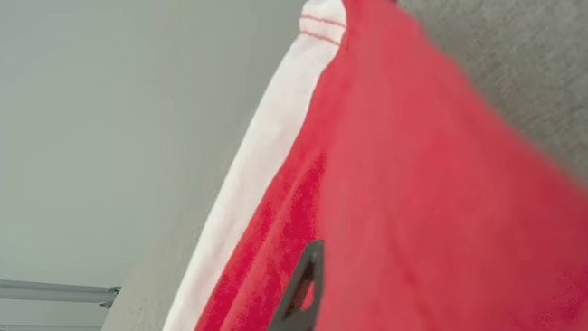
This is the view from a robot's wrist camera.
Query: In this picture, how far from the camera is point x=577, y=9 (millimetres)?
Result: 94 millimetres.
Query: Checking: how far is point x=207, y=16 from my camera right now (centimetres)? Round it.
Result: 55 centimetres.
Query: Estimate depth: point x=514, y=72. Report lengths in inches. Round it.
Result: 4 inches.
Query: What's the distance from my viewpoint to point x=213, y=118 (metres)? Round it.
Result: 0.69 metres.
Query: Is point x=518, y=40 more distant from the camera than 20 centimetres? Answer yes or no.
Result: No.
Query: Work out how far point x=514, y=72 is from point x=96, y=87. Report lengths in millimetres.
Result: 604 millimetres.
